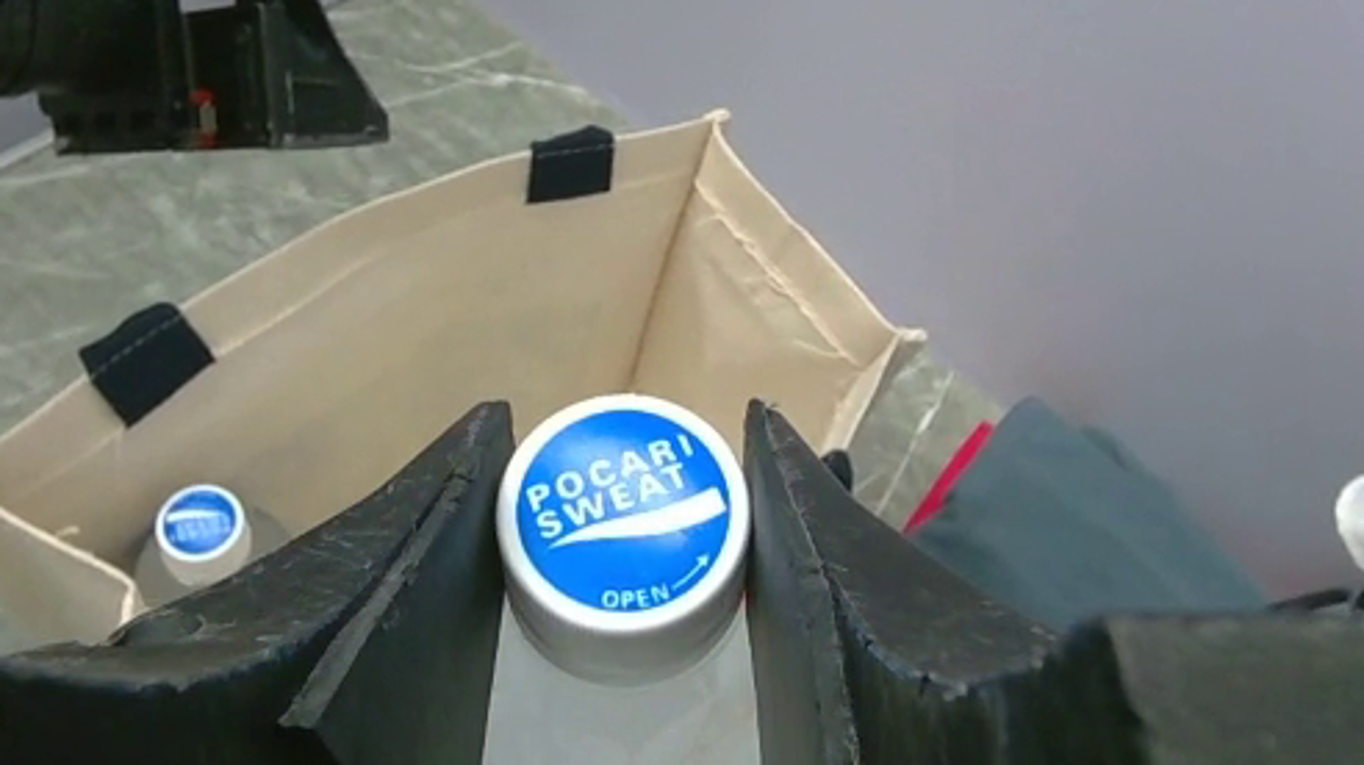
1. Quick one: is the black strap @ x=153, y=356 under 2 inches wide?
Yep.
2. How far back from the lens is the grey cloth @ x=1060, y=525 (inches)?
It's 24.8 inches away.
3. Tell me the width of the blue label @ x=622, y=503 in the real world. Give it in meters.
About 0.024 meters across.
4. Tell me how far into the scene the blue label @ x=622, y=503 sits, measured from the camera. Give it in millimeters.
Somewhere near 124 millimeters.
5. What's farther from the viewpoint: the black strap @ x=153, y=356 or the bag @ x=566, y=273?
The bag, it's more distant.
